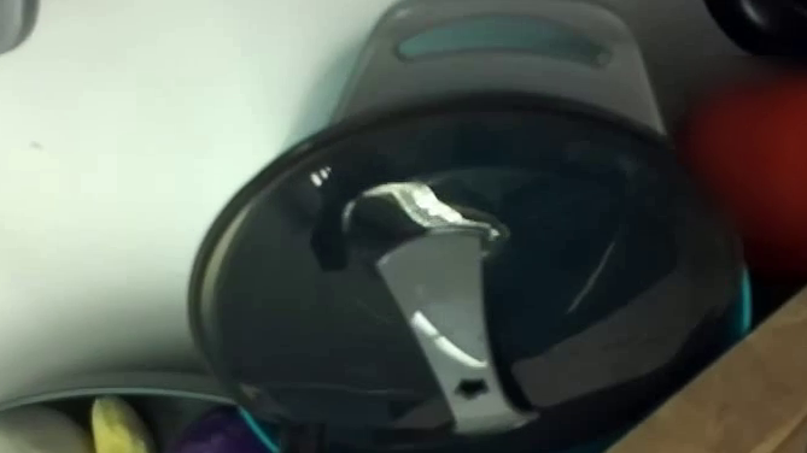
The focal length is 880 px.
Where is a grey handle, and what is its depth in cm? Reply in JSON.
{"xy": [604, 80], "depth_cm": 15.0}
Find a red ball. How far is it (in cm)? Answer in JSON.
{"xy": [791, 140], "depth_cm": 20.0}
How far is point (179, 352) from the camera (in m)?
0.29
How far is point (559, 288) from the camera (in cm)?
15.9
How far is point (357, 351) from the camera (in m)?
0.17
